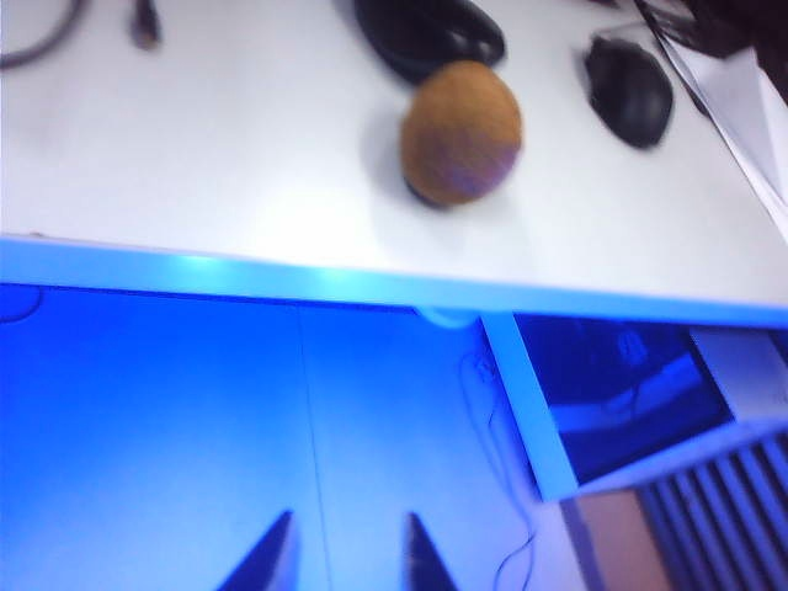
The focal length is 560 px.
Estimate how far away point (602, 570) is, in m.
0.989
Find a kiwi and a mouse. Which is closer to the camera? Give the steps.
Kiwi: at (461, 136), depth: about 24.4 cm
Mouse: at (631, 95), depth: about 41.4 cm
Compare the depths: 24.4 < 41.4
Closer: kiwi
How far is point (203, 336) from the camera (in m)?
0.890
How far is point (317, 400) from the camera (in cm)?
91.9
